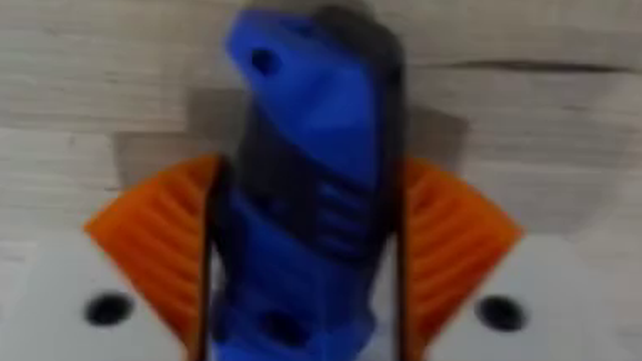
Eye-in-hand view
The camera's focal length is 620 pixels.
For this image, determine the depth of pixel (483, 34). Measure in cm. Answer: 18.3 centimeters
What's the camera depth reading for pixel (459, 66)? Measure in cm. Answer: 18.8 centimeters
What's the depth of pixel (505, 146) in this frame? Measure in cm. Answer: 20.8 centimeters
